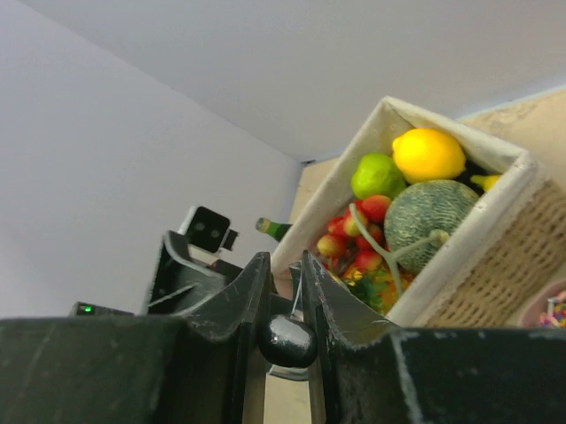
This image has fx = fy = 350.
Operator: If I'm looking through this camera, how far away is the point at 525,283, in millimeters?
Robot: Somewhere near 392 mm.
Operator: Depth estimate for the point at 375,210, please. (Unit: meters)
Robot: 0.462 m.
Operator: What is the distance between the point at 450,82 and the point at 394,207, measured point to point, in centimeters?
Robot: 28.8 cm
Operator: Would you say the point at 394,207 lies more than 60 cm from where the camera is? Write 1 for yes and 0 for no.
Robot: 0
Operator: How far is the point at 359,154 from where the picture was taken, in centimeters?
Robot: It's about 52.7 cm away.
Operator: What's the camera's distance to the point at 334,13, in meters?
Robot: Close to 0.507 m.
